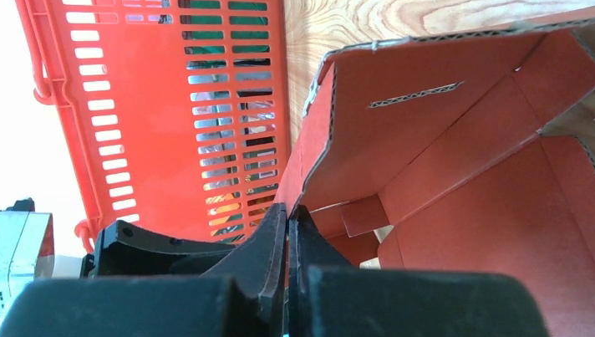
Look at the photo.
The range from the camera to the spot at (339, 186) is 0.17 meters.
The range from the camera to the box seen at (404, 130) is 0.13 meters.
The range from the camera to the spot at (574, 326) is 0.11 meters.
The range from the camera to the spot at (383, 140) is 0.13 meters.
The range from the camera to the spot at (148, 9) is 0.34 meters.
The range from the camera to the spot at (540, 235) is 0.12 meters.
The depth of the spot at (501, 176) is 0.14 meters.
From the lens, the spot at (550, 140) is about 0.12 meters away.
